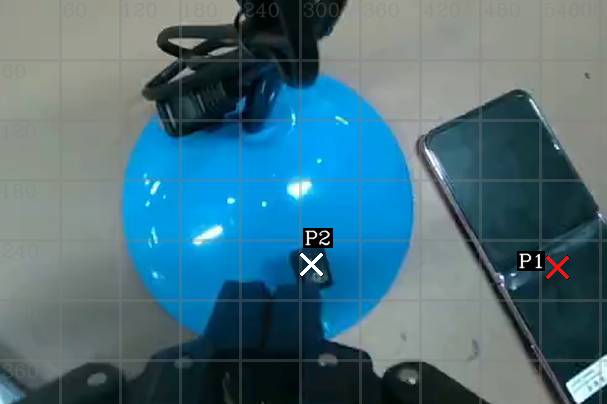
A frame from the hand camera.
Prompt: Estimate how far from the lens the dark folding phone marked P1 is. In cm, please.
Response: 24 centimeters from the camera.

